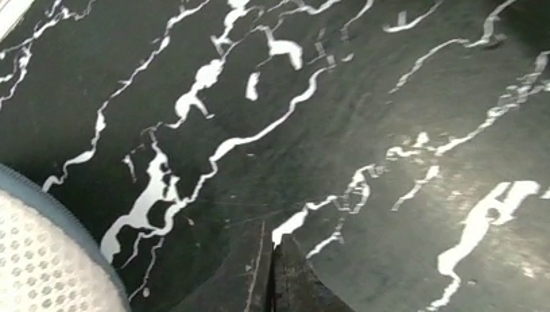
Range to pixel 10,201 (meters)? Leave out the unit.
0.174
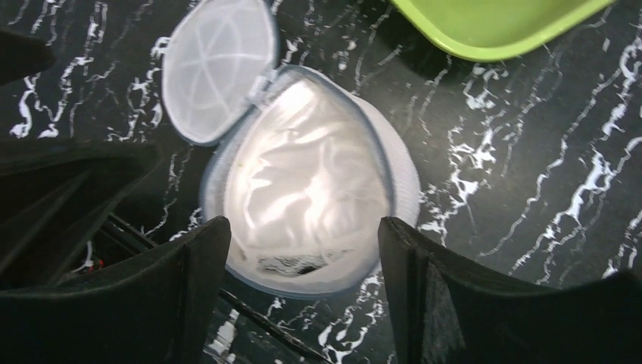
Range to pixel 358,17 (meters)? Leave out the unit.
0.324
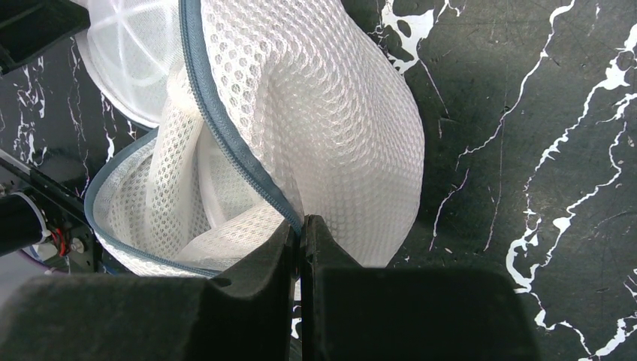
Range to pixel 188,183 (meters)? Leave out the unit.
0.194
